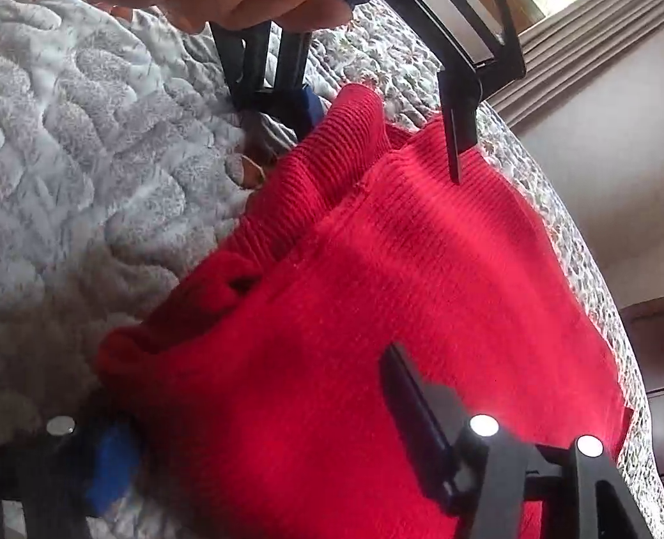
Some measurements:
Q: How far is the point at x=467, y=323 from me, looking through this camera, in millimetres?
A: 188 mm from the camera.
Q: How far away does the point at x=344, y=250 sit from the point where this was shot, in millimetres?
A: 154 mm or so.
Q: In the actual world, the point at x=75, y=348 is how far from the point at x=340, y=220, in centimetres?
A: About 11.0 cm.
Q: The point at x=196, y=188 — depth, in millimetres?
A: It's about 144 mm away.
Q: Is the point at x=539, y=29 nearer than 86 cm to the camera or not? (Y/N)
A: N.
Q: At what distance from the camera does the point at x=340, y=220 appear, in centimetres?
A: 15.9 cm from the camera.
